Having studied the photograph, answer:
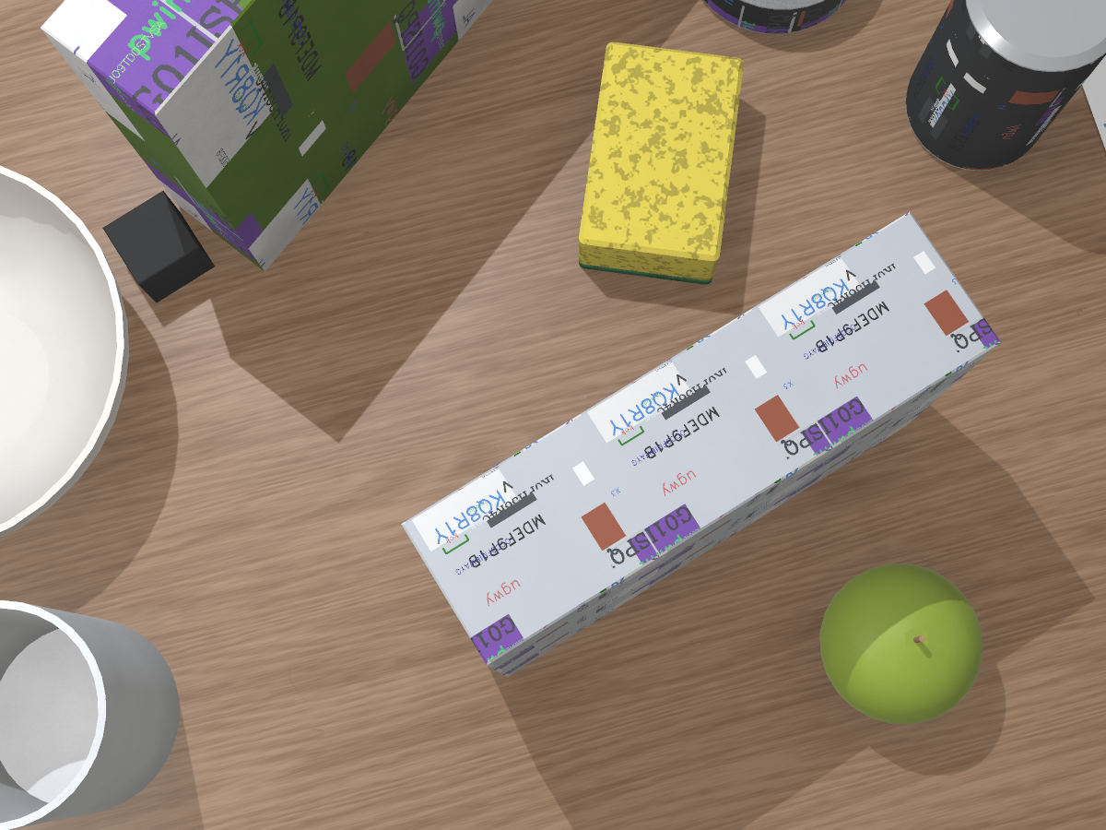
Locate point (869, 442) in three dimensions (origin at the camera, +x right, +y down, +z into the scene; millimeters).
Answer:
(133, 11, 647)

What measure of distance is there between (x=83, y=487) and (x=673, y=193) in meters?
0.299

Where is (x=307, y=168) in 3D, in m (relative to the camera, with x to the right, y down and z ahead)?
(-0.109, -0.109, 0.684)

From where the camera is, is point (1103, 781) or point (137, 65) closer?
point (137, 65)

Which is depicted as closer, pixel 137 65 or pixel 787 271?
pixel 137 65

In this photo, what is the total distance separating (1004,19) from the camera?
61.2 cm

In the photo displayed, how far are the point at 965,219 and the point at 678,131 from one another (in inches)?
5.71

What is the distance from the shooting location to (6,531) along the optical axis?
64.3 cm

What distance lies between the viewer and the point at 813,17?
0.726 metres

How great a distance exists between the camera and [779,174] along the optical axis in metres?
0.729

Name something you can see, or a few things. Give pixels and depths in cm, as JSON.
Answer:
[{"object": "block", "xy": [158, 247], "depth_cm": 69.3}, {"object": "box", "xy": [700, 445], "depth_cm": 54.0}]

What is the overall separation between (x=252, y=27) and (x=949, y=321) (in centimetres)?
27.0

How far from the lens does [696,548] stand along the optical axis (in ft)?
2.030

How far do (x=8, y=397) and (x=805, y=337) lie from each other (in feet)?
1.235

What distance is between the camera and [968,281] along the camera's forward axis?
717 millimetres

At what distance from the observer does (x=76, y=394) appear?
70.5 centimetres

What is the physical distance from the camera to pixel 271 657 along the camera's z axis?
68.9cm

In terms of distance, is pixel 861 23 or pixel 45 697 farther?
pixel 861 23
